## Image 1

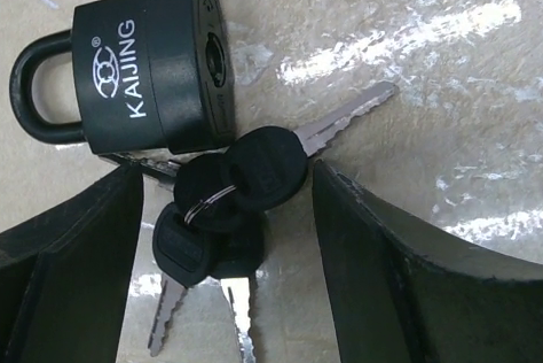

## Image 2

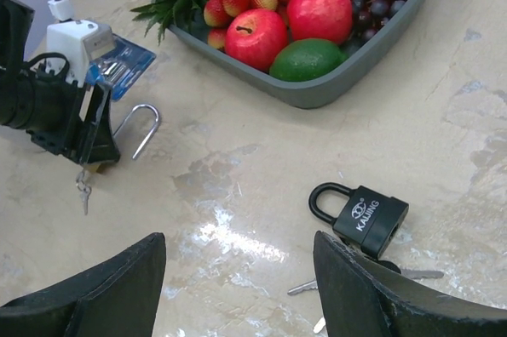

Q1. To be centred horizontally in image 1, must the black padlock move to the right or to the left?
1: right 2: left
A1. 1

